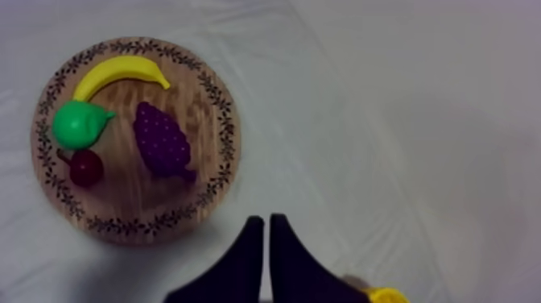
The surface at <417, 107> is 10.8 cm above the table.
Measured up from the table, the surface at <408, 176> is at 2.4 cm.
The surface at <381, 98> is 5.0 cm above the table.
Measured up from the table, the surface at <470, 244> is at 9.2 cm.
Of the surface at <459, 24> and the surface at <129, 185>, the surface at <459, 24> is higher.
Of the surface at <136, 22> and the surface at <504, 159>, the surface at <504, 159> is higher.
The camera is 42.1 cm above the table.
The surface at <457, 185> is 11.3 cm above the table.
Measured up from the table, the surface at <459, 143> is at 15.3 cm.
